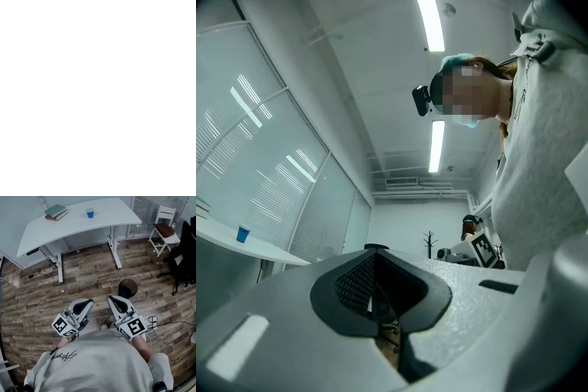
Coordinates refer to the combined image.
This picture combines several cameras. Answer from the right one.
[request] I need the actual distance from the spot at x=460, y=227 to the spot at x=303, y=143, not the on-screen one. Tell me briefly.
[reply] Best guess: 399 cm.
[request] How far does the camera sit from the spot at x=379, y=126? Tell me briefly.
[reply] Roughly 234 cm.
[request] What's the depth to the spot at x=390, y=167? Answer in a sentence.
[reply] It's roughly 348 cm from the lens.
[request] What depth would a depth sensor at the camera report for the spot at x=303, y=143? Answer in a sentence.
[reply] That's 113 cm.
[request] How far is the spot at x=304, y=173 located from the spot at x=384, y=219? Tell me briefly.
[reply] Somewhere around 276 cm.
[request] Is the spot at x=460, y=227 nearer the camera than the spot at x=304, y=173, or is it the reverse? Answer in a sentence.
[reply] It looks like the spot at x=304, y=173 is nearer.
[request] In this picture, how far from the camera is the spot at x=384, y=219? Tell me briefly.
[reply] Roughly 360 cm.
[request] what depth is the spot at x=386, y=243 at
Answer in a sentence.
[reply] I'd estimate 315 cm.
